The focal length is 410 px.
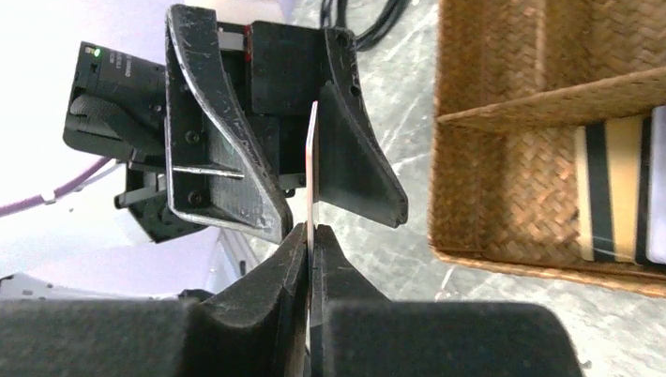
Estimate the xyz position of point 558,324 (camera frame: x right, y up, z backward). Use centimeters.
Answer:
(1.8, -1.1, -3.3)

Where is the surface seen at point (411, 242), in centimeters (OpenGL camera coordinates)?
(7.5, -5.2, -39.4)

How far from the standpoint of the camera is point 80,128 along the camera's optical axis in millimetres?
252

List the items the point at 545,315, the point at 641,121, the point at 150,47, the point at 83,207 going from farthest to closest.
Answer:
1. the point at 150,47
2. the point at 83,207
3. the point at 641,121
4. the point at 545,315

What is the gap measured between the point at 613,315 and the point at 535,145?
12.2cm

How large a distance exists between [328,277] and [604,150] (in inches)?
9.48

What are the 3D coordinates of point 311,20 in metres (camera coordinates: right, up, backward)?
(-0.033, 0.264, -0.632)

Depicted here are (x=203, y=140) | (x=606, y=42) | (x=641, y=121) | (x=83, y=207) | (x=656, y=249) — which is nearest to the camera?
(x=203, y=140)

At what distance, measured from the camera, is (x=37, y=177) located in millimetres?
638

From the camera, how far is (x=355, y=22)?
1.724ft

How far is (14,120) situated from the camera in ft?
1.949

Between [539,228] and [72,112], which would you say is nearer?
[72,112]

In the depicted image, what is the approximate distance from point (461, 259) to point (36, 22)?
2.116 ft

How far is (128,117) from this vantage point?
25.5 cm

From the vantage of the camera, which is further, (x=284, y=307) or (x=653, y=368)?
(x=653, y=368)

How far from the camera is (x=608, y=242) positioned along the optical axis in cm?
24.7

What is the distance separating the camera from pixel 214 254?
86.4cm

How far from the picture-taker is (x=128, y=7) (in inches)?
23.75

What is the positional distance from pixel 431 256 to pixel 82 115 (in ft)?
0.963

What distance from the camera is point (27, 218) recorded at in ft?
0.995

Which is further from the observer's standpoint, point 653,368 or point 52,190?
point 52,190

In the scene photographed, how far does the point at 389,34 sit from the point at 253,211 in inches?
14.29

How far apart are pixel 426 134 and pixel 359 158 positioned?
210 mm
